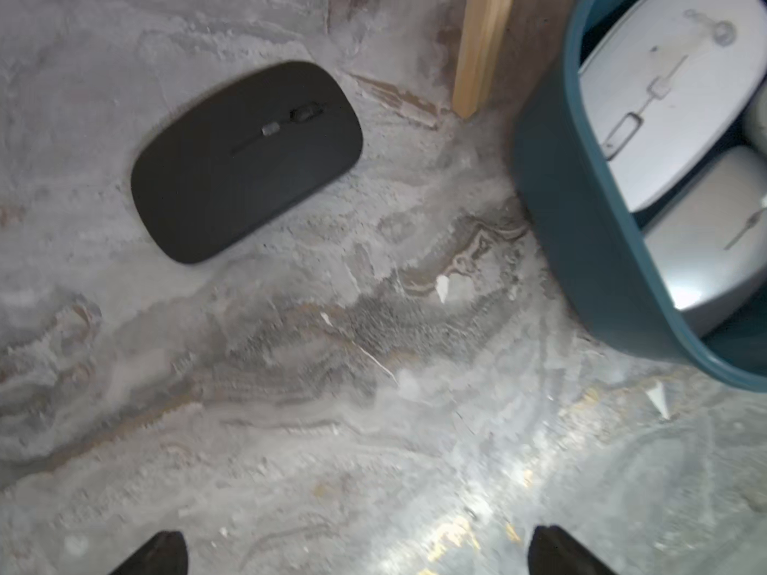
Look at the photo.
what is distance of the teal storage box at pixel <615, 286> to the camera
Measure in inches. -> The teal storage box at pixel <615, 286> is at a depth of 5.7 inches.
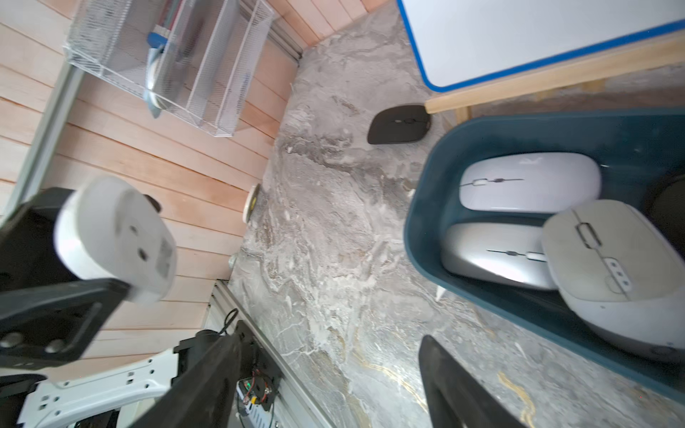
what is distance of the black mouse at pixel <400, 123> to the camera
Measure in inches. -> The black mouse at pixel <400, 123> is at a depth of 14.8 inches.
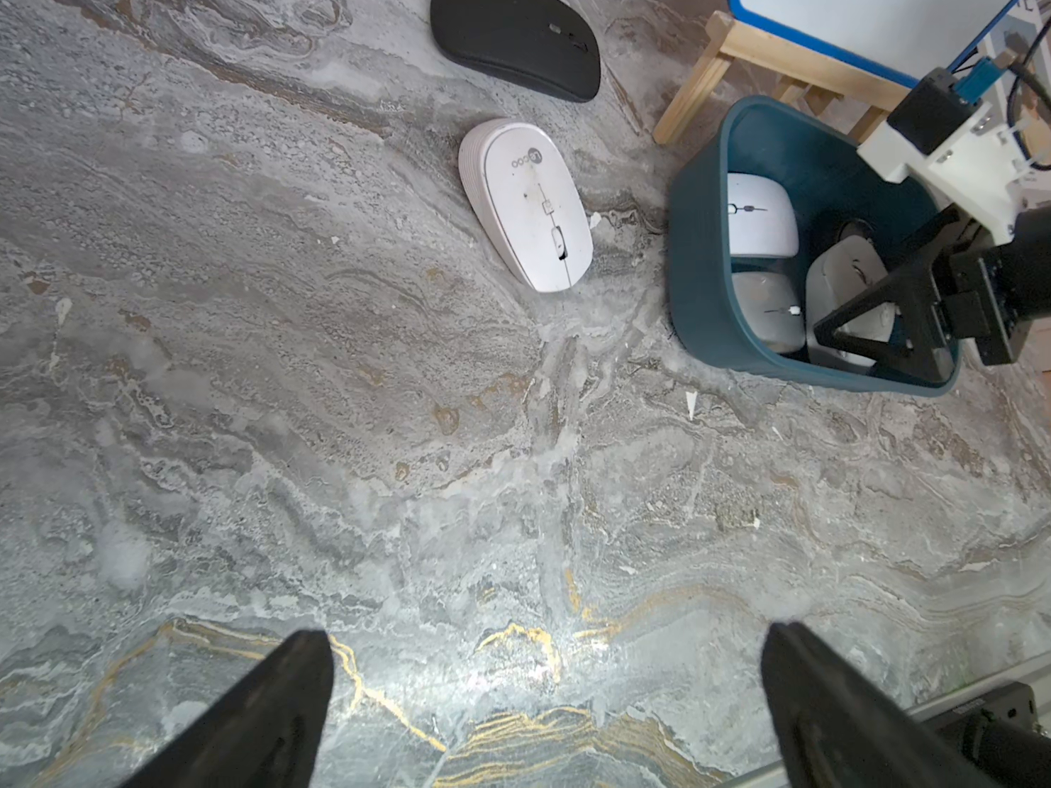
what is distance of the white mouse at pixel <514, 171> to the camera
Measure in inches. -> The white mouse at pixel <514, 171> is at a depth of 10.0 inches.
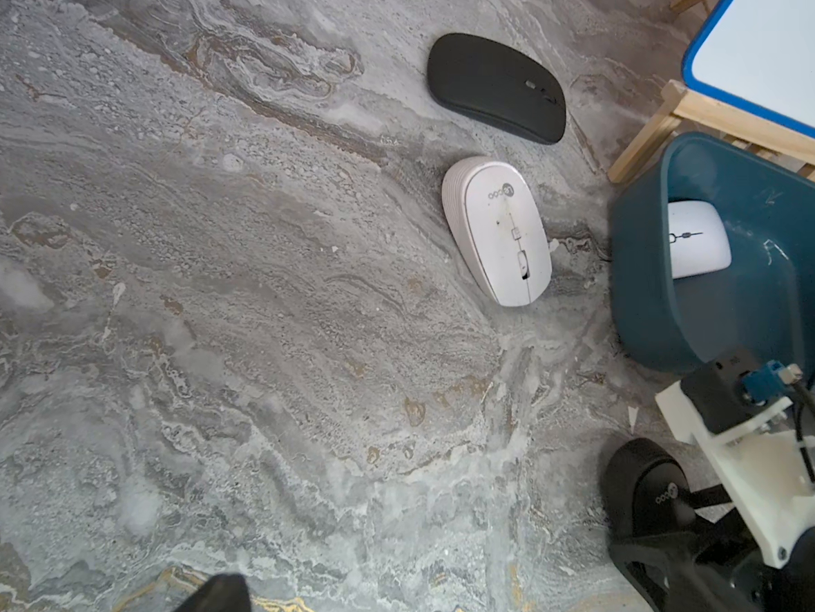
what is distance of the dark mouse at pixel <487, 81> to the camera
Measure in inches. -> The dark mouse at pixel <487, 81> is at a depth of 12.5 inches.
